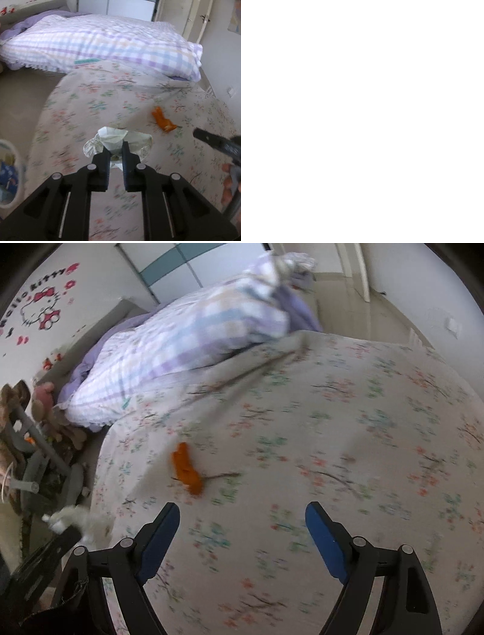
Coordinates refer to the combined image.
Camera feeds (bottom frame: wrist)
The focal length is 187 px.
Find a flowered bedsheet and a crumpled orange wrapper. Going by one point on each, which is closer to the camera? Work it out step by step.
Flowered bedsheet: at (348, 424), depth: about 17.4 cm
Crumpled orange wrapper: at (186, 469), depth: about 19.8 cm
Comparison: 17.4 < 19.8
Closer to the camera: flowered bedsheet
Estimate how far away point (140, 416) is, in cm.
27.2
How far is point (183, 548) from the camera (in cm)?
17.0
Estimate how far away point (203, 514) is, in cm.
18.2
